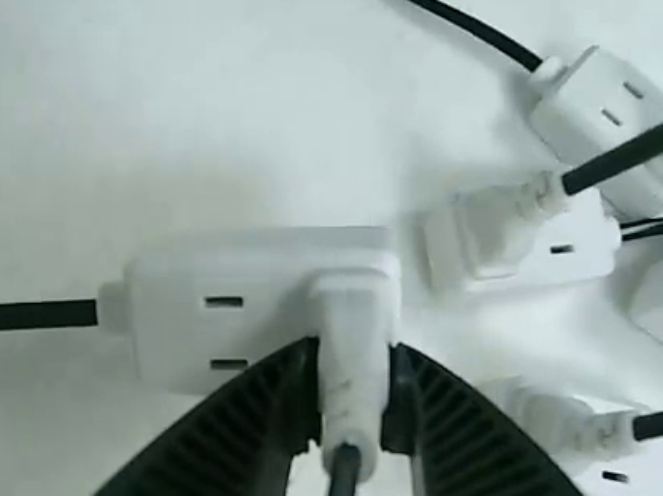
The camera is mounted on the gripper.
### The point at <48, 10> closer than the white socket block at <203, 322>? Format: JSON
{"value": false}

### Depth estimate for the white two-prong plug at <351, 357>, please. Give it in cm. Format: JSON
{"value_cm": 12.4}

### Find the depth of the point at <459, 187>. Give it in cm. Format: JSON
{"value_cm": 21.7}

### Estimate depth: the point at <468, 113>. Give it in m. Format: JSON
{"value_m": 0.225}

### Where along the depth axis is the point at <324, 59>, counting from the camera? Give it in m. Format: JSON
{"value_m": 0.222}

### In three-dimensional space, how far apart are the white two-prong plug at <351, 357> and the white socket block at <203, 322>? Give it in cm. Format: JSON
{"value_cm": 3.5}

